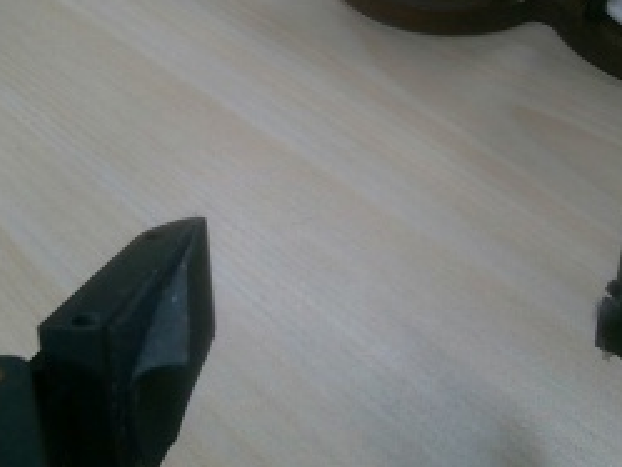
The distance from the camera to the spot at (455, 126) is 0.183 m.
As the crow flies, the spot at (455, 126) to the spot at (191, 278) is 0.126 m.
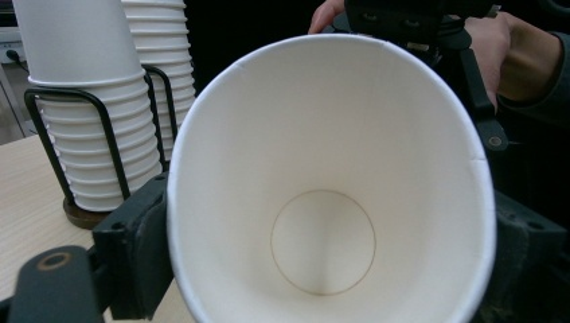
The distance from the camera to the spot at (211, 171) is 0.094 m.
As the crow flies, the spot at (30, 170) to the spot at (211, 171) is 0.410 m.
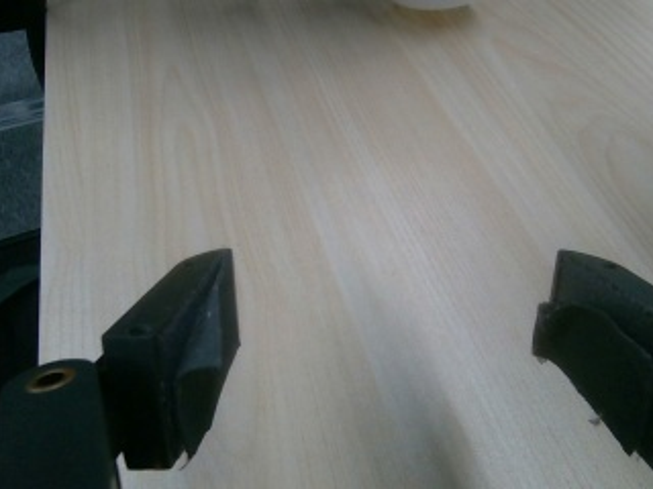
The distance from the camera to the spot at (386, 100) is 0.221 m.
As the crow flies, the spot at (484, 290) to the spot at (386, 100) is 0.111 m.
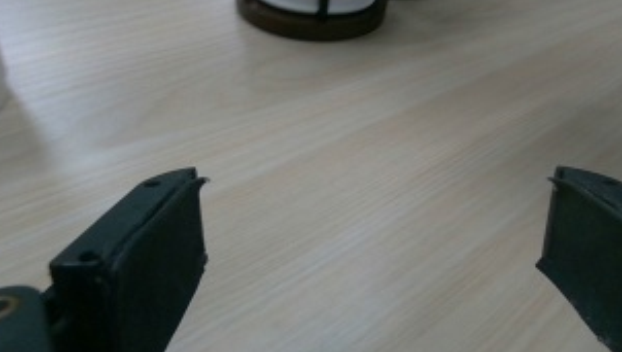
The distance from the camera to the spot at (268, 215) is 0.178 m.
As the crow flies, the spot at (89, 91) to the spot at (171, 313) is 0.180 m.
